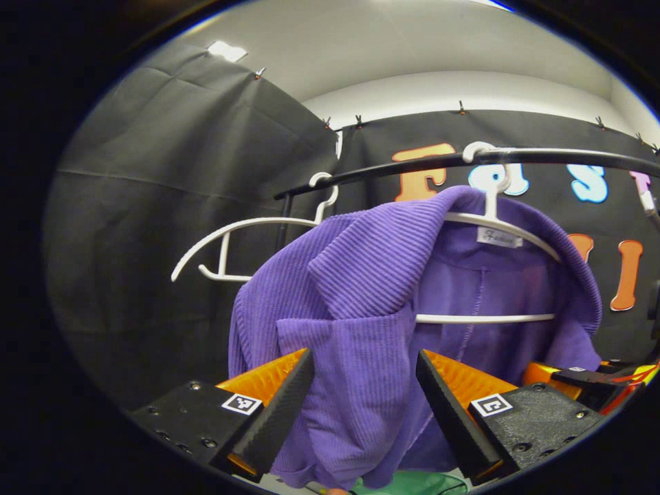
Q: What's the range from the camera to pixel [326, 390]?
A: In this image, the depth of pixel [326, 390] is roughly 0.126m.
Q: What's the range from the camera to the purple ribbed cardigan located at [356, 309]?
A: In this image, the depth of the purple ribbed cardigan located at [356, 309] is roughly 0.123m.
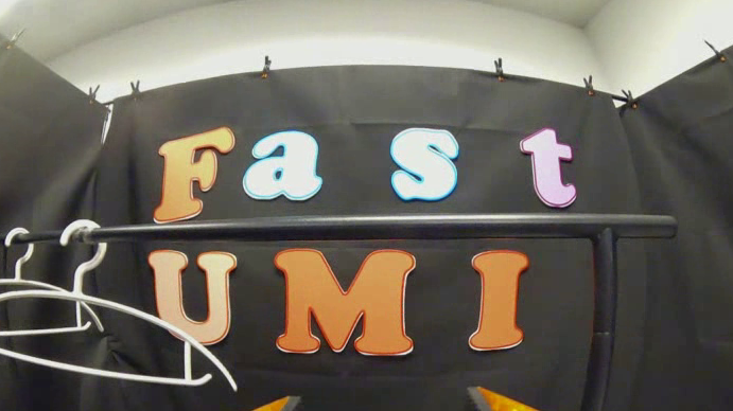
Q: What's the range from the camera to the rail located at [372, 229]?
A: In this image, the depth of the rail located at [372, 229] is roughly 0.224m.
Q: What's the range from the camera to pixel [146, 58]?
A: In this image, the depth of pixel [146, 58] is roughly 1.518m.
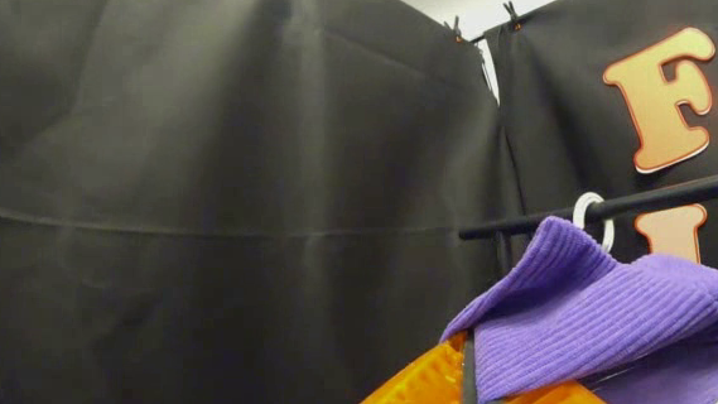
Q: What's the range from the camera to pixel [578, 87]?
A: In this image, the depth of pixel [578, 87] is roughly 0.803m.
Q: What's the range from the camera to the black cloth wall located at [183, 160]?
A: In this image, the depth of the black cloth wall located at [183, 160] is roughly 0.456m.
